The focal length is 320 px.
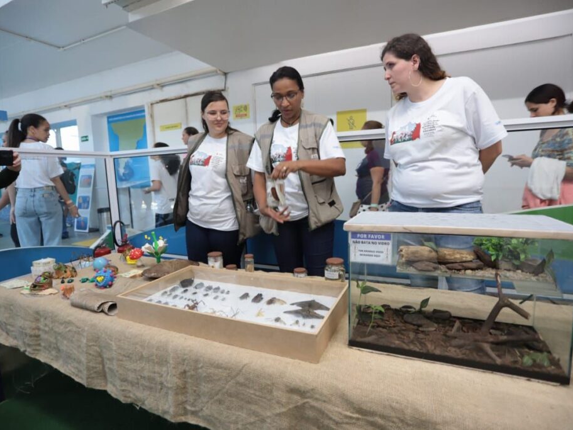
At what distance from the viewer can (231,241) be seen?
6.36 feet

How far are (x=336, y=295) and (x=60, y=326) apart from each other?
1.10m

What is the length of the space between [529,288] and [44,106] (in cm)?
946

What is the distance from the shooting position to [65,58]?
219 inches

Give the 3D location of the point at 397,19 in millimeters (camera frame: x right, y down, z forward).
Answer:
(1008, -1767, 2865)

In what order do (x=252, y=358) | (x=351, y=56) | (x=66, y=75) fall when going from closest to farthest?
(x=252, y=358), (x=351, y=56), (x=66, y=75)

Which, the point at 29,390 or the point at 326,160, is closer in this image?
the point at 326,160

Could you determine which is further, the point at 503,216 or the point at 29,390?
the point at 29,390

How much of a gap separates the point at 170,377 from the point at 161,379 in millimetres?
62

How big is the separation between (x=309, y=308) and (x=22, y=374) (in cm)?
210

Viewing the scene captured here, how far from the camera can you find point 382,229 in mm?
904

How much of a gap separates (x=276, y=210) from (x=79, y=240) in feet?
7.50

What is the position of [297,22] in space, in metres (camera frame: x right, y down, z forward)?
(0.11, -1.80, 2.98)

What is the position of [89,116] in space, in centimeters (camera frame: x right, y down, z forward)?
(-414, -208, 678)

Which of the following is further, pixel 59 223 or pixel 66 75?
pixel 66 75

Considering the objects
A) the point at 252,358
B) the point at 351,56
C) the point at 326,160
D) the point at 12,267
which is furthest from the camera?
the point at 351,56

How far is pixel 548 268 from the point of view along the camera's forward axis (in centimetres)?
82

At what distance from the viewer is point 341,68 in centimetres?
381

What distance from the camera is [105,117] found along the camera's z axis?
6806 millimetres

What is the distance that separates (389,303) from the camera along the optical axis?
42.8 inches

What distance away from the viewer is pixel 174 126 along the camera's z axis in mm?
5421

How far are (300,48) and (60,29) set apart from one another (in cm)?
340

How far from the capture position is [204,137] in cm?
197
